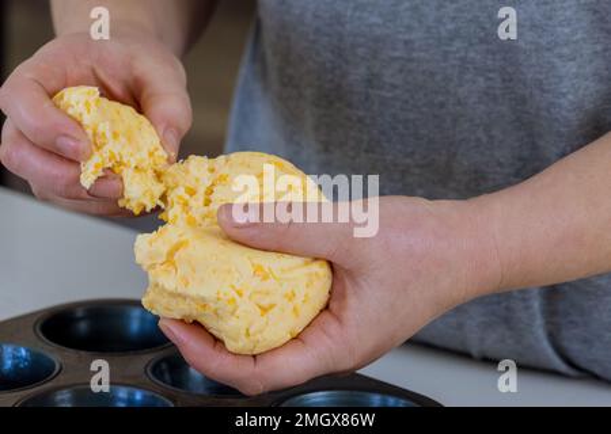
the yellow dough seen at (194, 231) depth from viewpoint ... 73.6 cm
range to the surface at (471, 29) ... 89.2 cm
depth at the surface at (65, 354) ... 84.5 cm
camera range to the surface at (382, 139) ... 95.0 cm
